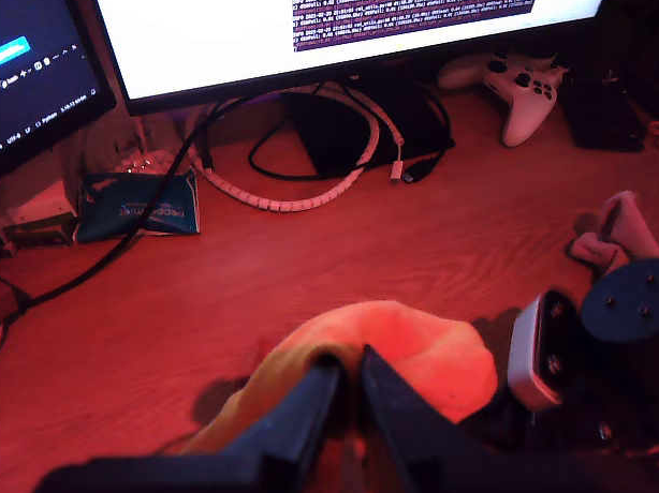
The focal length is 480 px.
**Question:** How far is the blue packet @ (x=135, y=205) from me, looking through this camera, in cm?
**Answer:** 48.7 centimeters

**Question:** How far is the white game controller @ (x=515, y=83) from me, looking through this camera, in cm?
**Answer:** 62.1 centimeters

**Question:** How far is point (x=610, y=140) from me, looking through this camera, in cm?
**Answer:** 61.7 centimeters

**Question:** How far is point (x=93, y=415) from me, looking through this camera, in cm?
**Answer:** 40.1 centimeters

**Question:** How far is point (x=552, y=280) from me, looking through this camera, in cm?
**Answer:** 50.8 centimeters

